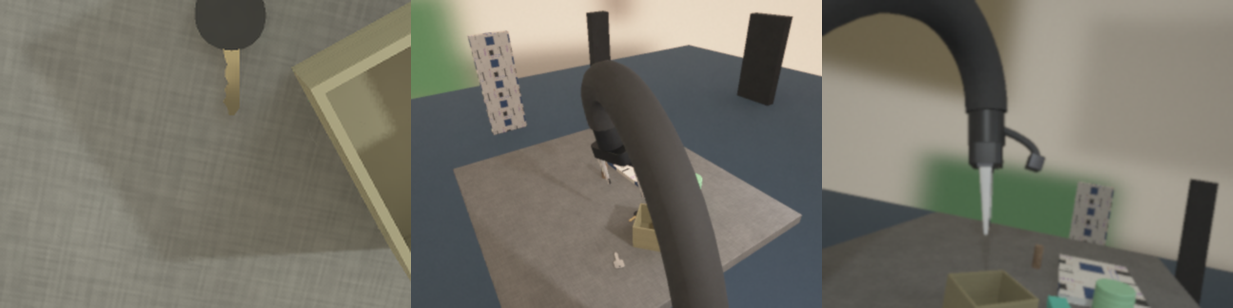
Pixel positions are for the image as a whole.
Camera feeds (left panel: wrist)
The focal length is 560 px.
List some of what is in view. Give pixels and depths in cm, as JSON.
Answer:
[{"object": "key", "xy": [231, 26], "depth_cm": 20.8}]

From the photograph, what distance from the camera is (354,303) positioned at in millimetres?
236

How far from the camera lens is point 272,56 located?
0.698 feet

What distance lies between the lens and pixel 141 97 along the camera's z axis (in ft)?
0.72

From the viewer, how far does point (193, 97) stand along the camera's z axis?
0.22m
